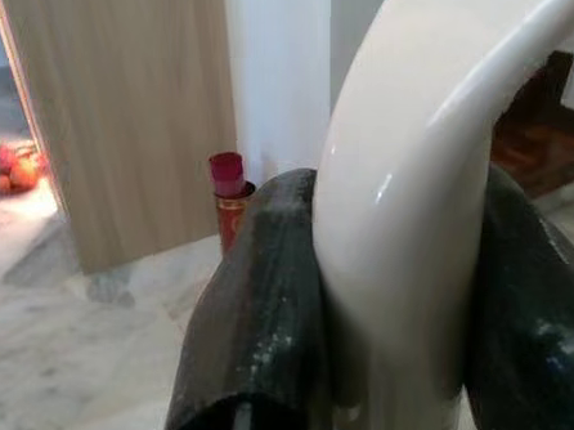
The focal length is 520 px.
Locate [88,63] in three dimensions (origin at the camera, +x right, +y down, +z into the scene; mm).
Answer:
(-419, -320, 1114)

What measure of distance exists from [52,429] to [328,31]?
33.96 inches

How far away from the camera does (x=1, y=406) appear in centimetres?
102.9

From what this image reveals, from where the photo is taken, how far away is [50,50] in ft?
3.51

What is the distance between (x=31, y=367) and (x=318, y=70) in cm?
83.0

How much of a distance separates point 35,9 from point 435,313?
45.62 inches

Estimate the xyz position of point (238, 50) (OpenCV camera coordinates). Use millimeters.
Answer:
(-111, -378, 1193)

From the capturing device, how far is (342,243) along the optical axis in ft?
0.20

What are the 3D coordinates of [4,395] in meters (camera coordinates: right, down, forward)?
(-0.541, 0.346, 1.048)

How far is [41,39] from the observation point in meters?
1.05

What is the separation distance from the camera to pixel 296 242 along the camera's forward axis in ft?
0.22

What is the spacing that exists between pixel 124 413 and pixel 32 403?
18.3cm

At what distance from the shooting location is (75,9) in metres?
1.05

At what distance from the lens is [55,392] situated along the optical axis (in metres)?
1.05

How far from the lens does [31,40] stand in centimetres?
104.5

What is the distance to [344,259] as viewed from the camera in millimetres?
61
